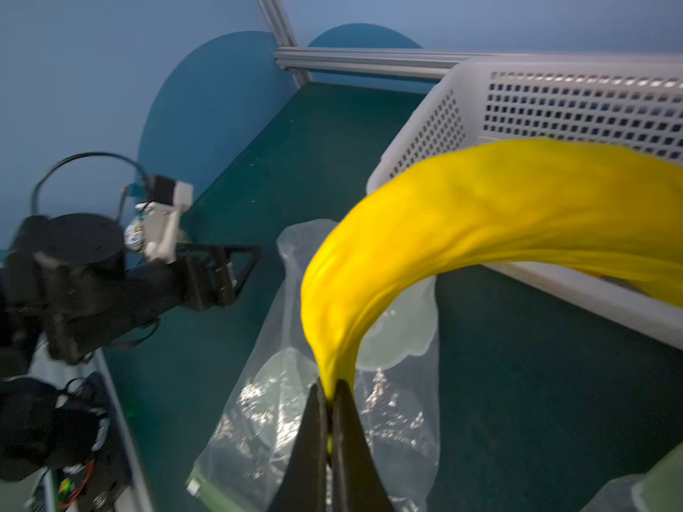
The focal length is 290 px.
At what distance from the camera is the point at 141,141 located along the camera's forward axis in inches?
21.55

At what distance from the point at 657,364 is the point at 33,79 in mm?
862

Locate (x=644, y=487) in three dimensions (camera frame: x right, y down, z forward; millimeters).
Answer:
(214, 154, 227)

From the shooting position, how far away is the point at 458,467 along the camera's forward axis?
0.920 feet

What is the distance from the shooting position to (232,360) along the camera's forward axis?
40.9cm

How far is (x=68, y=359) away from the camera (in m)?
0.235

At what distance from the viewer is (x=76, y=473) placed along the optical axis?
38.1cm

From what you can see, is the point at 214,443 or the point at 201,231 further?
the point at 201,231

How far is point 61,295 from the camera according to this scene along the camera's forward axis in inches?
8.19

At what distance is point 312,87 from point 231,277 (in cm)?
61.1

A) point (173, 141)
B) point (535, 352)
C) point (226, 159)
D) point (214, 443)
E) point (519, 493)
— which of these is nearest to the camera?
point (519, 493)

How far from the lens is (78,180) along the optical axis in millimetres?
505

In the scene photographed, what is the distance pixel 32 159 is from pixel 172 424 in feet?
1.569

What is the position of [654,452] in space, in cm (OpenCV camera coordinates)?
(24.5, 14.4, 25.1)

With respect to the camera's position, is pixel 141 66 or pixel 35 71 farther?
pixel 141 66

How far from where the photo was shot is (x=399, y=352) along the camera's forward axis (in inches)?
13.62

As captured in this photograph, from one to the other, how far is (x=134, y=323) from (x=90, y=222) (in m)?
0.098
